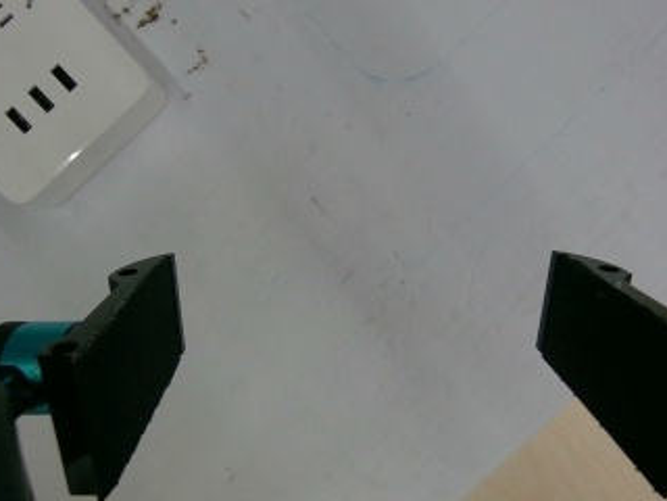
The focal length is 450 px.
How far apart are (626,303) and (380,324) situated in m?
0.17

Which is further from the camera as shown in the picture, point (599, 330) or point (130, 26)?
point (130, 26)

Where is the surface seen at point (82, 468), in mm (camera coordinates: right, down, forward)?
(-37, 32, 64)

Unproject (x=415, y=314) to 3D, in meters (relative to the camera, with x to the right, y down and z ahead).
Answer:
(0.044, 0.034, 0.246)

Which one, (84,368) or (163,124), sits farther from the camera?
(163,124)

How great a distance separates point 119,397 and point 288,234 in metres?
0.17

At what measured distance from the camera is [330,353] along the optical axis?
243 mm

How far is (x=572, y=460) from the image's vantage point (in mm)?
264

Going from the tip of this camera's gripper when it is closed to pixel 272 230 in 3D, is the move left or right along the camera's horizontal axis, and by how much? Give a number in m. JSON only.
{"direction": "left", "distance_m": 0.036}

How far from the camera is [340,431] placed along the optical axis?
9.70 inches

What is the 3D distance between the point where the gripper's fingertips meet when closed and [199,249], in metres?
0.14

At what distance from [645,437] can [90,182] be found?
9.48 inches

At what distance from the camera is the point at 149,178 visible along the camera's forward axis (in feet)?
0.75

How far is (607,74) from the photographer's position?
0.25 m

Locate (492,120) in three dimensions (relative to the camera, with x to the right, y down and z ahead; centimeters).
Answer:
(8.4, -6.9, 24.3)

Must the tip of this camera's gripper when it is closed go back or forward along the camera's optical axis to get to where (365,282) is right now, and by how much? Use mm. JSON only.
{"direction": "forward", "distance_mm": 129}

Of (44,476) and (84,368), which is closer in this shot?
(84,368)

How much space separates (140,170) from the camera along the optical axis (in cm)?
22.9

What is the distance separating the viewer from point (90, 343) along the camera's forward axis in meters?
0.06

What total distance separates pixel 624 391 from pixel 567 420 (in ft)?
0.69

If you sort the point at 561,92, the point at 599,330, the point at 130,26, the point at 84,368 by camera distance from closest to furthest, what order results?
the point at 84,368
the point at 599,330
the point at 130,26
the point at 561,92

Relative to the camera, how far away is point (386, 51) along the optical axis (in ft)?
0.77

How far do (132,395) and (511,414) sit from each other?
0.23 m

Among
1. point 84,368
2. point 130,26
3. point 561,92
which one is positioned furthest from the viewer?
point 561,92

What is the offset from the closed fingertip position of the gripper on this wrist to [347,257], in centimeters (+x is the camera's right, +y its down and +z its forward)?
(0.3, -0.3, 12.7)

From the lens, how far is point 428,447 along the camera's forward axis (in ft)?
0.83

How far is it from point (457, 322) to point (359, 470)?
0.10 meters
